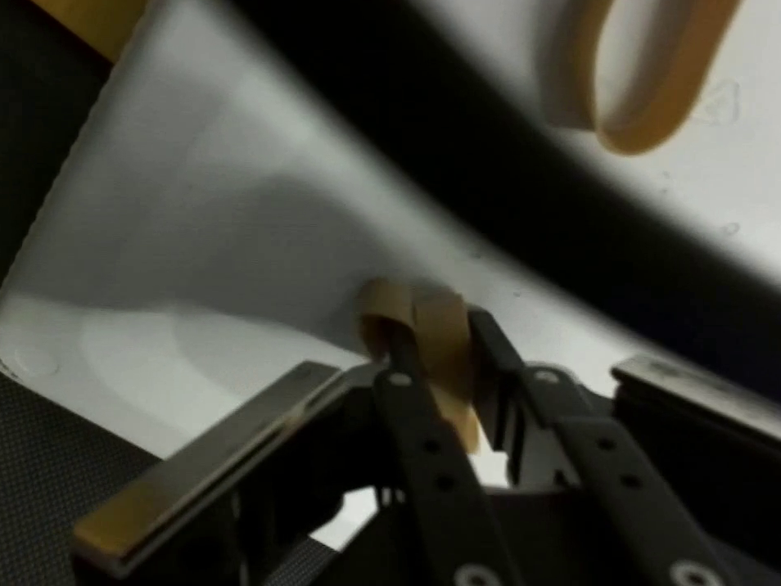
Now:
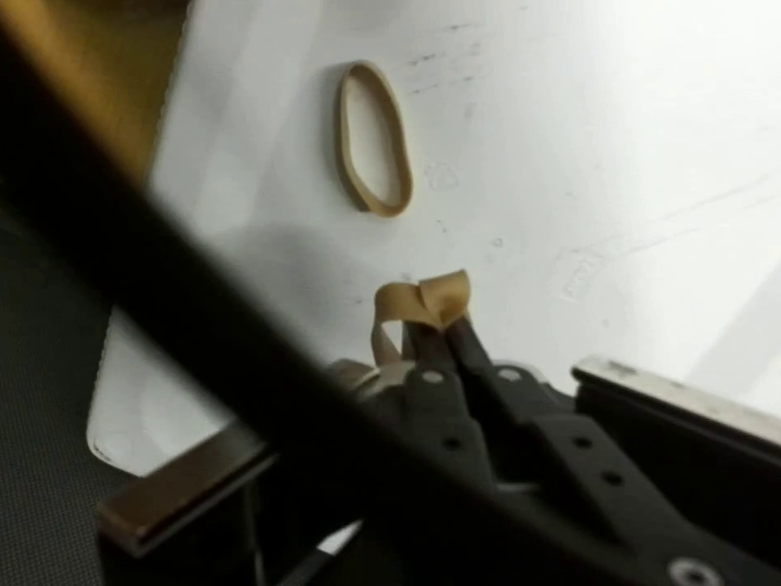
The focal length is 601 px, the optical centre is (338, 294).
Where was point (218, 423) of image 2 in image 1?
[197, 365]
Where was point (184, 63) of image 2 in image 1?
out of view
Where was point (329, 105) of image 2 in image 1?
out of view
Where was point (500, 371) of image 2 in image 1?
on the gripper
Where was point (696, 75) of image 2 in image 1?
out of view
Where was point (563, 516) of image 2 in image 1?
on the gripper
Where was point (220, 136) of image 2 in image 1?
out of view
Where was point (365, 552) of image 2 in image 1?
on the gripper
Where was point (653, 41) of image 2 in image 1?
out of view
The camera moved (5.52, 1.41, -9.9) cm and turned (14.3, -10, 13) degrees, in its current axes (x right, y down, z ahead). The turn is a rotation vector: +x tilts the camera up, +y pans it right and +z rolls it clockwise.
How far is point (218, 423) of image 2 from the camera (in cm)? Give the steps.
Match in image 1: (197, 365)
Lens distortion: small
With the camera's turn undone = (197, 365) rotated by (-14.3, 10, -13) degrees = (336, 541)
Disparity in x = 336 − 218 = 118 px
Pixels from centre = 336 − 338 = -2 px
Depth = (focal length × move right − pixels from centre × move ahead) ÷ disparity = (601 × 5.52 − (-2) × (-9.9)) ÷ 118 = (3317.52 − 19.8) ÷ 118 = 3297.72 ÷ 118 = 27.9 cm
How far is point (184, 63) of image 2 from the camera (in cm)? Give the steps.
Match in image 1: out of view, so can't triangulate
Depth ≈ 21.1 cm
